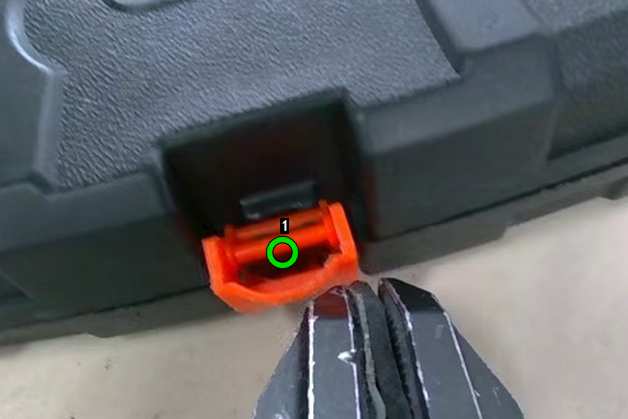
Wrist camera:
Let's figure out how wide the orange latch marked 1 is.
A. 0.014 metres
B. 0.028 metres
A
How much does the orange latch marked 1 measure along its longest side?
0.024 metres.
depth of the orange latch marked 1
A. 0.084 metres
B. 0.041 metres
A
